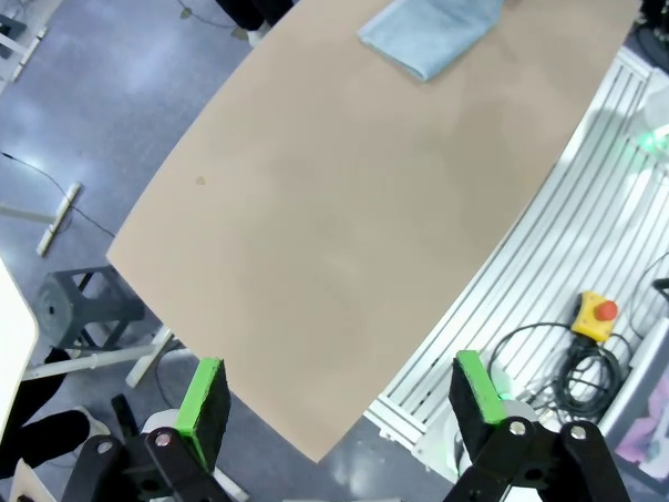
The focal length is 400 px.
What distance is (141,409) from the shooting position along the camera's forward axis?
1.708 metres

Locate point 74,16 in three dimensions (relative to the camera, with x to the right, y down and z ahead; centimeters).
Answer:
(-189.7, -171.2, 212.8)

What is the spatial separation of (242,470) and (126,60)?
225.4 centimetres

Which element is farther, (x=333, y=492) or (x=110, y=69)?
(x=110, y=69)

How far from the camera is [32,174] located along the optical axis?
2017 millimetres

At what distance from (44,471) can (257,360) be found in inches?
96.10

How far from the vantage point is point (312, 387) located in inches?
25.60

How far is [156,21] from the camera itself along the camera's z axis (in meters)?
1.920

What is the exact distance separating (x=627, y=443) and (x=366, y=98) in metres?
0.851

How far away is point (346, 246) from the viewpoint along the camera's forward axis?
66.3 cm

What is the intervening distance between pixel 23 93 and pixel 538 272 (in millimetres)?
3264

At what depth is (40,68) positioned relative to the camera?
2138 mm

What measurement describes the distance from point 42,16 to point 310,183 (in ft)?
10.903

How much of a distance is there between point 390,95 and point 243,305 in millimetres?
452

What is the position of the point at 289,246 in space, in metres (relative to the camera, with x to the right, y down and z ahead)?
(-0.076, -0.008, 0.683)

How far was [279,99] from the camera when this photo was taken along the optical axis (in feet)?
2.352

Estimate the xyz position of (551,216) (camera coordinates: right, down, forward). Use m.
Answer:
(0.435, -0.070, 0.728)

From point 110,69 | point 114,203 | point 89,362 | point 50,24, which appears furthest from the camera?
point 50,24

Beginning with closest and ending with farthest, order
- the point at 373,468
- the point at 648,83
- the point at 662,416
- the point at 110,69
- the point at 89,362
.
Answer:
the point at 662,416 → the point at 648,83 → the point at 89,362 → the point at 373,468 → the point at 110,69

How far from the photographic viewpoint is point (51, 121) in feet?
6.654

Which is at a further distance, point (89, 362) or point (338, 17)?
point (89, 362)

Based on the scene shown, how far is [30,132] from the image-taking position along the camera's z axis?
207.1 centimetres

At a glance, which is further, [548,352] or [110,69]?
[110,69]
